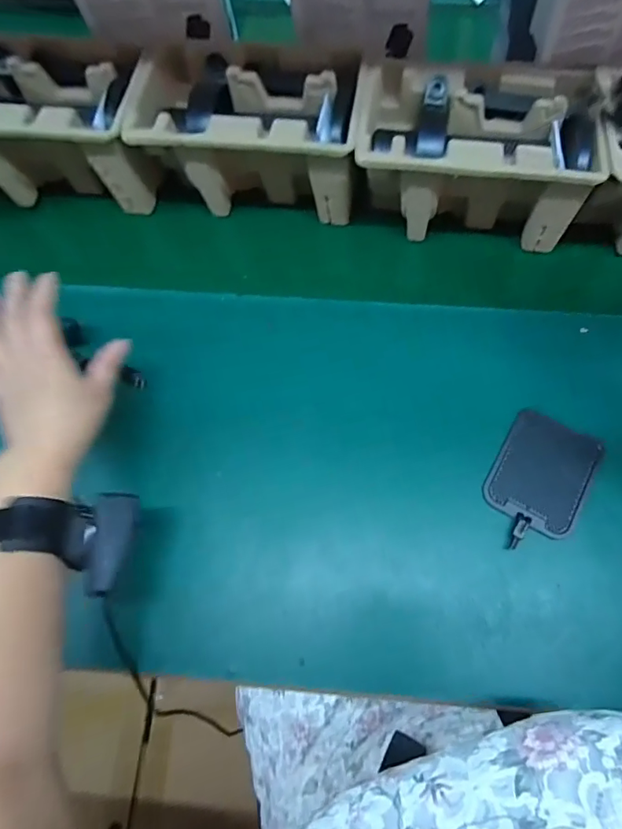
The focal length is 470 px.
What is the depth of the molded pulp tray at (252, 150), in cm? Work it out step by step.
Edges: (124, 117), (352, 188)
Actual span ≈ 25.4 cm
Span in pixels = √((352 − 124)² + (188 − 117)²) = 239 px
Distance = focal length × actual span ÷ span in pixels = 470 × 25.4 ÷ 239 = 49.9 cm
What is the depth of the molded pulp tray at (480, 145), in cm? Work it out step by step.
Edges: (355, 159), (608, 159)
Actual span ≈ 25.8 cm
Span in pixels = 608 − 355 = 253 px
Distance = focal length × actual span ÷ span in pixels = 470 × 25.8 ÷ 253 = 47.9 cm
